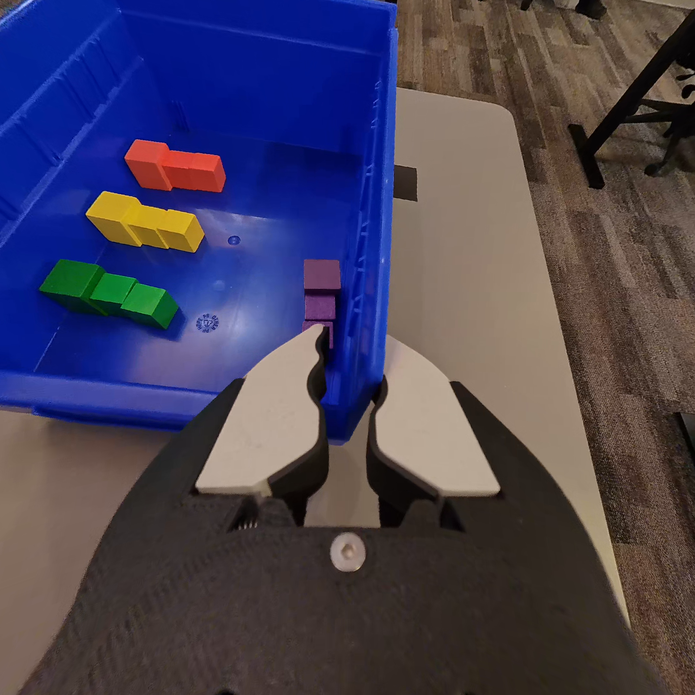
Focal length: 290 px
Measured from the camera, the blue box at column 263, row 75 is 9.6 in away.
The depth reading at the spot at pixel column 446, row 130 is 12.9 in.
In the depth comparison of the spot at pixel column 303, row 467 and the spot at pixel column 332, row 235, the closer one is the spot at pixel column 303, row 467.
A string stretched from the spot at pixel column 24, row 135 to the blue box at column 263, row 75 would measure 6.8 in.
